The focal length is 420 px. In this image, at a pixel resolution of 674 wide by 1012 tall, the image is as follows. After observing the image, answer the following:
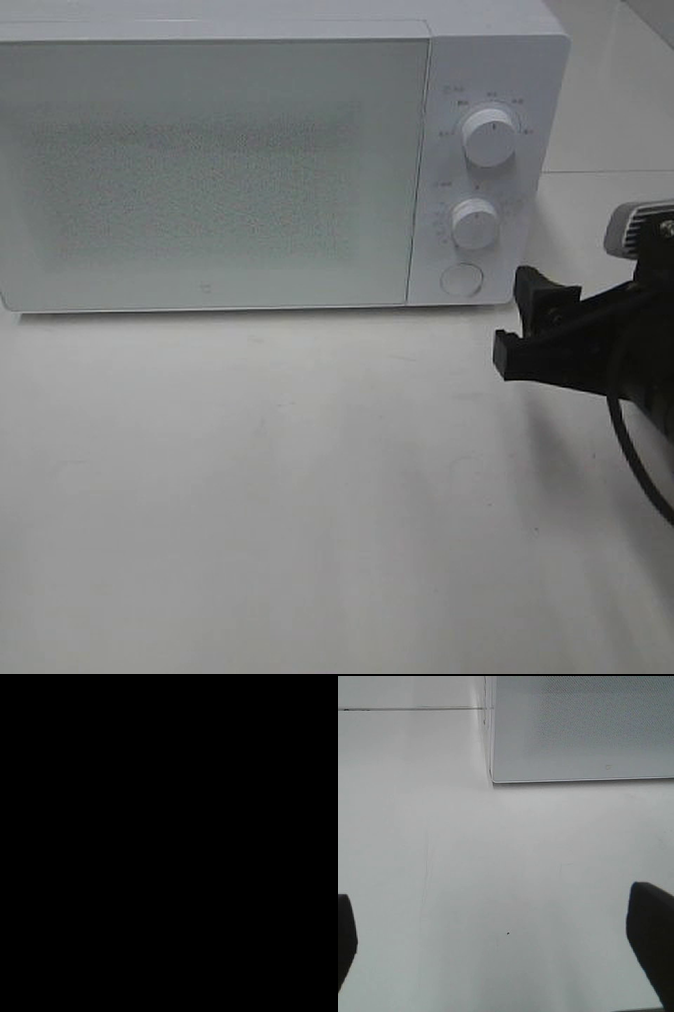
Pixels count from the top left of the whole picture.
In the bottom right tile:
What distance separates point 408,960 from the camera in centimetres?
36.3

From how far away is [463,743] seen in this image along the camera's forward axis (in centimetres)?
58.5

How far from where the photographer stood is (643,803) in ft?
1.684

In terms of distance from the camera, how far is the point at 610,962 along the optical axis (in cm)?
37.0

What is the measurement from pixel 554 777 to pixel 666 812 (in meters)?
0.136

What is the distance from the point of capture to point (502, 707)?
0.423 meters

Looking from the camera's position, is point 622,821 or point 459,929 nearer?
point 459,929

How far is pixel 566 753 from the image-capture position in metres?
0.483

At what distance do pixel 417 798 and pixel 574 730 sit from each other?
0.196 m

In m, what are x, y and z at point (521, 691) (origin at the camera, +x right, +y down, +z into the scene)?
(0.014, -0.146, 0.408)

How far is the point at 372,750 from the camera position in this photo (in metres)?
0.567

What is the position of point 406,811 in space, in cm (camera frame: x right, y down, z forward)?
(-11.5, -3.8, 48.9)

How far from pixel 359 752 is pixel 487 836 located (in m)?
0.229

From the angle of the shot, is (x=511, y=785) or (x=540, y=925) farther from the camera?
(x=511, y=785)

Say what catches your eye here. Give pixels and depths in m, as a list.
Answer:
- table [481,852]: 0.450 m

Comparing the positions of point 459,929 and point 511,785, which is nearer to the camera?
point 459,929

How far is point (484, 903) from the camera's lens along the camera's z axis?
0.406 metres

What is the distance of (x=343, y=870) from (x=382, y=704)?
1.068 feet
